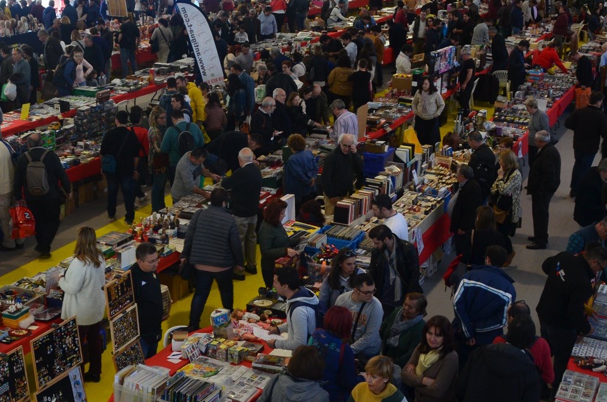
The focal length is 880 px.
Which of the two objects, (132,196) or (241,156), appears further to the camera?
(132,196)

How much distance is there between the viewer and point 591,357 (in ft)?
21.0

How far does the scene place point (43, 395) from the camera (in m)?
5.56

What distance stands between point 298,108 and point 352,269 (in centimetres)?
565

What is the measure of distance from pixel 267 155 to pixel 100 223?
215 cm

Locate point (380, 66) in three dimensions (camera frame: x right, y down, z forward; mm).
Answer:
(1436, -2551, 16811)

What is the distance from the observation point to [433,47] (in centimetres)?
1644

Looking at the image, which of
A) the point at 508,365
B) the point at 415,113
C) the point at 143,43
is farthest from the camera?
the point at 143,43

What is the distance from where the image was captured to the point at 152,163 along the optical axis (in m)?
9.83

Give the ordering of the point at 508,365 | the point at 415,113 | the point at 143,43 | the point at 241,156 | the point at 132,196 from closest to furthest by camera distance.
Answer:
the point at 508,365 < the point at 241,156 < the point at 132,196 < the point at 415,113 < the point at 143,43

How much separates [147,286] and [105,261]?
1144 millimetres

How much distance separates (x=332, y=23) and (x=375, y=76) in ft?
13.2

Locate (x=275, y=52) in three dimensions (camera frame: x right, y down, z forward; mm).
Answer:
(-499, -2667, 15763)

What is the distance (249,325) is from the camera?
6.44m

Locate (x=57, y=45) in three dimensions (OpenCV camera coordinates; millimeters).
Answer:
(-4058, -2572, 14301)

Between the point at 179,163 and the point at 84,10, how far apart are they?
432 inches

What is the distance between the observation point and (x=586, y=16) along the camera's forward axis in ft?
66.7

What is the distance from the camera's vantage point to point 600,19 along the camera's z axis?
21.6 metres

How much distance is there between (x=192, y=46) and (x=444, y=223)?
581 cm

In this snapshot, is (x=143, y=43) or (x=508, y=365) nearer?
(x=508, y=365)

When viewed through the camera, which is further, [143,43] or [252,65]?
[143,43]

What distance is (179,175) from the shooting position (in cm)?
901

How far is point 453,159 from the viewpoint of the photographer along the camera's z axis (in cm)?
1019
